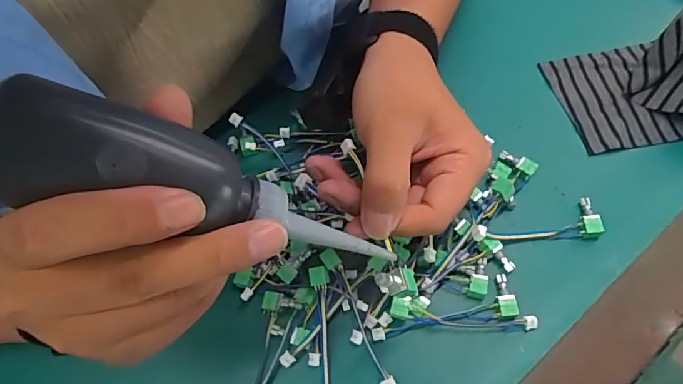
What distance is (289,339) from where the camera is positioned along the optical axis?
0.31 m

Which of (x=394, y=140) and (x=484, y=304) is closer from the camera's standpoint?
(x=394, y=140)

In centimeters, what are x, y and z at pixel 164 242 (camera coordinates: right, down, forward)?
(-6.3, 1.8, 17.0)

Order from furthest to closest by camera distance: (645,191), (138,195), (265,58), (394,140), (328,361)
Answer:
(265,58) > (645,191) > (328,361) > (394,140) > (138,195)

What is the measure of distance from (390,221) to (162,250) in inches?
4.57

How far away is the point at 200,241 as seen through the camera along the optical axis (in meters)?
0.17

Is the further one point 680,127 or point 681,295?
point 680,127

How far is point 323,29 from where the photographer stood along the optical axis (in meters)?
0.33

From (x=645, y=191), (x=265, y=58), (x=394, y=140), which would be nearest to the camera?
(x=394, y=140)

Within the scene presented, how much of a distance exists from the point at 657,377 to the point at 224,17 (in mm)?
363

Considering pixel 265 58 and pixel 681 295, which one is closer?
pixel 681 295

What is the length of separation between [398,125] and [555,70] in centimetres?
22.4

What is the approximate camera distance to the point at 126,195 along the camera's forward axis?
154 millimetres

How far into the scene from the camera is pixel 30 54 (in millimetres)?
237

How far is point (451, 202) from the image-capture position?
0.830 feet

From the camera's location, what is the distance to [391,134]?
9.58 inches

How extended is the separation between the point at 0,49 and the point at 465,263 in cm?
28.9

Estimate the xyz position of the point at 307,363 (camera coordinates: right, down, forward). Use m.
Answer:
(-0.022, 0.110, 0.307)

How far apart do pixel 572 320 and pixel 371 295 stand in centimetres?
13.0

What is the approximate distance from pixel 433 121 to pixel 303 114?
4.57 inches

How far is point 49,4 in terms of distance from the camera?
261 millimetres

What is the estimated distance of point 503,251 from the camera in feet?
1.07

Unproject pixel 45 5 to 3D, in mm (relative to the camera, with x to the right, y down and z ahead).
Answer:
(-162, -102, 260)
